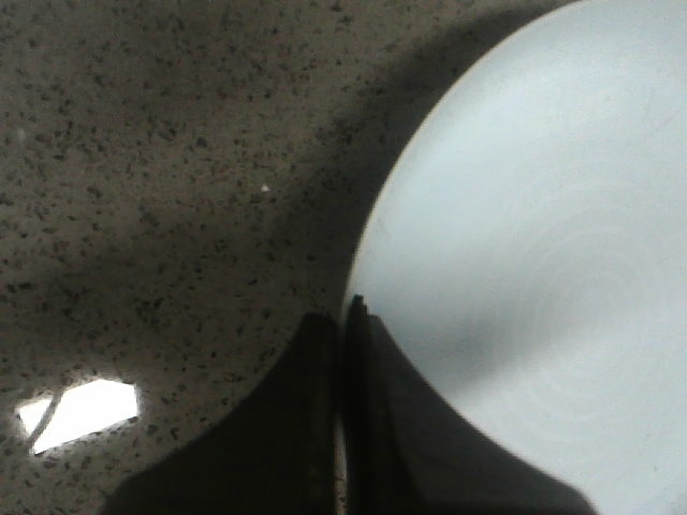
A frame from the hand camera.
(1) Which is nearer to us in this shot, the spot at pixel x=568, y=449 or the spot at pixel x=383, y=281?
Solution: the spot at pixel x=383, y=281
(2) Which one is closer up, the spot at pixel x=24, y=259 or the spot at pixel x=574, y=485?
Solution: the spot at pixel x=24, y=259
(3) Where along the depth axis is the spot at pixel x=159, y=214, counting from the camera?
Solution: 14.8 centimetres
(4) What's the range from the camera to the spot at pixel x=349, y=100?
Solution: 16.0 centimetres
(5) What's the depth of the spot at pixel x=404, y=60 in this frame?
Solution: 16.4 centimetres
